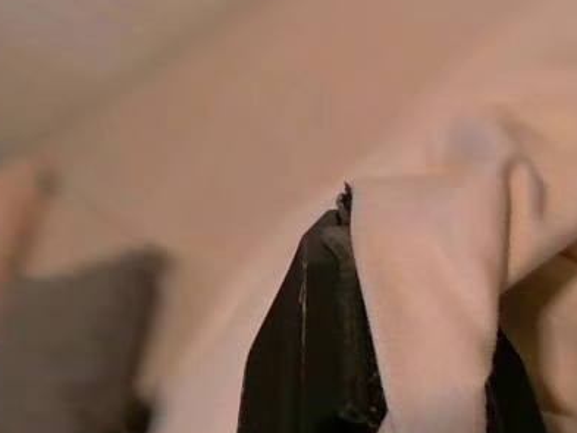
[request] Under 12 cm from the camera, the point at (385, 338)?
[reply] Yes
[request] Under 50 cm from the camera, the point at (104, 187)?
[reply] No
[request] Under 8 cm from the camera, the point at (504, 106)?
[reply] No
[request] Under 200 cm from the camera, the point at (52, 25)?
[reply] Yes
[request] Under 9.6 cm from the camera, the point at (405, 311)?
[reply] Yes
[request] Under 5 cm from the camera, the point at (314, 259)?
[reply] No
